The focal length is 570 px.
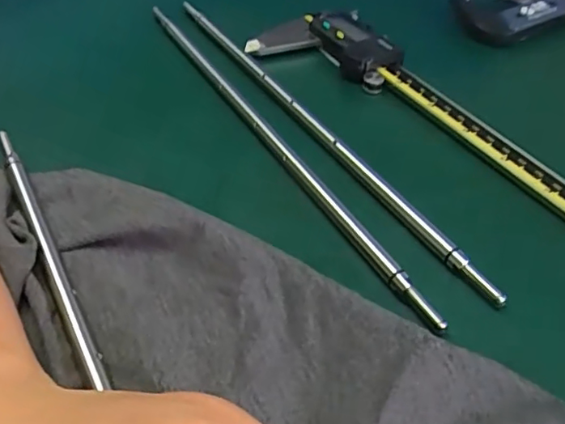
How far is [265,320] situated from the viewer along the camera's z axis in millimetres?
198

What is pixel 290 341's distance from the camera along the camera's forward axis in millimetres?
194

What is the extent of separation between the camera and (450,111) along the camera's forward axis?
28.6cm

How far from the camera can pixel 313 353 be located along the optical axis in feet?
0.627

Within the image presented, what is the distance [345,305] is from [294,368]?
28mm

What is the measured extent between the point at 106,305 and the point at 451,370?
121 millimetres

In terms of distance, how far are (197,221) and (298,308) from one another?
5.3cm

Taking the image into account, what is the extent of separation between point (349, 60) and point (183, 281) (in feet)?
0.544

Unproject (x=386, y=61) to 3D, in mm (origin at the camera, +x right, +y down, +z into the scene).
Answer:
(58, -84, 314)

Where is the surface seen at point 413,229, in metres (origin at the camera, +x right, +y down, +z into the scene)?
(0.055, 0.007, 0.234)

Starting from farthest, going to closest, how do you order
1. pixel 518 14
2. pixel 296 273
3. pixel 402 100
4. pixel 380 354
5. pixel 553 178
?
pixel 518 14 > pixel 402 100 > pixel 553 178 > pixel 296 273 > pixel 380 354

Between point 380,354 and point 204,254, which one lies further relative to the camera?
point 204,254

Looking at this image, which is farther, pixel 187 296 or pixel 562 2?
pixel 562 2

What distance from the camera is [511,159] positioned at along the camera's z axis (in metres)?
0.259

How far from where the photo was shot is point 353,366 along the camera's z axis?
0.606 feet

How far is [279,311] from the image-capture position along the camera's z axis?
0.662ft

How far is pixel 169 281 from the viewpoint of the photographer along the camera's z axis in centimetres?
21.6

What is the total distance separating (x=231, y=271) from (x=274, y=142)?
0.082 meters

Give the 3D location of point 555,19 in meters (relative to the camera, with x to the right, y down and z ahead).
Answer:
(0.172, -0.122, 0.350)

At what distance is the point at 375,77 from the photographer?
31.0 cm

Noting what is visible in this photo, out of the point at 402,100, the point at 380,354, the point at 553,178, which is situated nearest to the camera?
the point at 380,354

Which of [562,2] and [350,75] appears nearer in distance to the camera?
[350,75]

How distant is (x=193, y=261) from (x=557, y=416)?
0.442 feet
